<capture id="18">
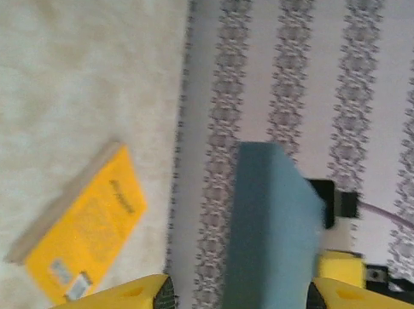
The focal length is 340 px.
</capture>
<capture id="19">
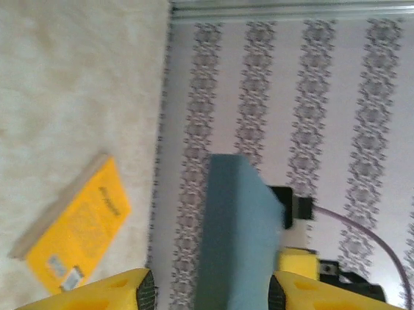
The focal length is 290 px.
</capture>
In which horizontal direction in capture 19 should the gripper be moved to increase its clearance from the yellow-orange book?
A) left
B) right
B

